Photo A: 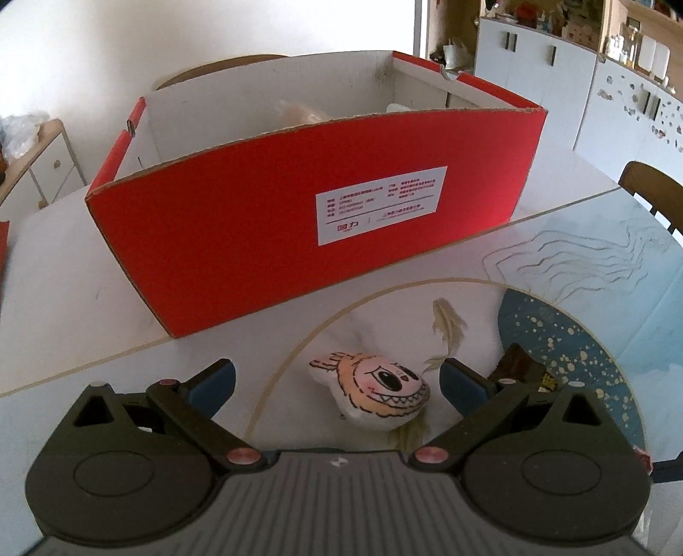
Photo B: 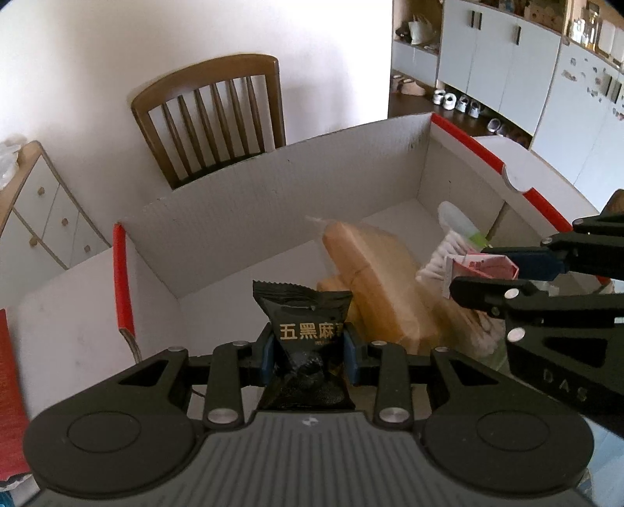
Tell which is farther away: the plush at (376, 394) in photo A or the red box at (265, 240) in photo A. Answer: The red box
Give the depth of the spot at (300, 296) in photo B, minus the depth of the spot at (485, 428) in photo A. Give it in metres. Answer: 0.082 meters
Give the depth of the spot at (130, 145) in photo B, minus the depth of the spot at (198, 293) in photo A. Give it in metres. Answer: 0.609 meters
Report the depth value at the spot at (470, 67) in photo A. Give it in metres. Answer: 2.064 meters
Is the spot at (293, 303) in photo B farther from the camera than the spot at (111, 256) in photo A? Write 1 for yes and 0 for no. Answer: 0
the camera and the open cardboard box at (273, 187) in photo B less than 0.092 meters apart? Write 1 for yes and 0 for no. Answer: 0
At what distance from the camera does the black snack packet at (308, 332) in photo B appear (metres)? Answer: 0.133 meters
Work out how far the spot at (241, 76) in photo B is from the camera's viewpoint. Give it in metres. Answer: 0.731 meters
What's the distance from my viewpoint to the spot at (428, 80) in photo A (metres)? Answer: 0.260 meters
